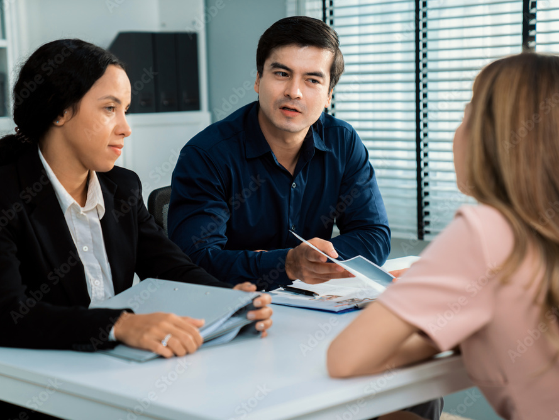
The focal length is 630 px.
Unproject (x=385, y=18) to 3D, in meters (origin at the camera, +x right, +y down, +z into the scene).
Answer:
(0.53, -0.95, 3.11)

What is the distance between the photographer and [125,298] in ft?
4.10

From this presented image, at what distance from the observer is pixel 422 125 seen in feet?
9.81

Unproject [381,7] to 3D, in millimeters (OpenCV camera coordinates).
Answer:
(508, -1010, 3116)

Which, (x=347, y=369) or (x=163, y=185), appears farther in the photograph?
(x=163, y=185)

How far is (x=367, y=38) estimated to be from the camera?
320 centimetres

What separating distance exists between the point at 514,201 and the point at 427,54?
7.16 ft

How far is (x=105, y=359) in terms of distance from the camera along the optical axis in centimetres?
106

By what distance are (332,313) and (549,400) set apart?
51 cm

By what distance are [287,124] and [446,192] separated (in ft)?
4.18

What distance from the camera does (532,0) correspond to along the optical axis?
8.40 feet

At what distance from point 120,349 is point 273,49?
1.18 m

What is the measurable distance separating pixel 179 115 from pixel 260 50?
4.97 ft

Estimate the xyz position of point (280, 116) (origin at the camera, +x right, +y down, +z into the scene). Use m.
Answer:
(0.00, -0.29, 1.93)

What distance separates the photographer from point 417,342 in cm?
105

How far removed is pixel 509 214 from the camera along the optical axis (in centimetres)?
91

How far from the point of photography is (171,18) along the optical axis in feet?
11.8

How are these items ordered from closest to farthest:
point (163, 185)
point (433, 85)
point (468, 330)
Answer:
1. point (468, 330)
2. point (433, 85)
3. point (163, 185)

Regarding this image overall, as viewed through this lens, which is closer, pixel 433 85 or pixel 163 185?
pixel 433 85

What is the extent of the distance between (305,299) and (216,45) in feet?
8.45

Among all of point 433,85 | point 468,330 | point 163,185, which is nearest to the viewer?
point 468,330

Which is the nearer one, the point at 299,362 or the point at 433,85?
the point at 299,362

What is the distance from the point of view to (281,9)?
3.41 metres
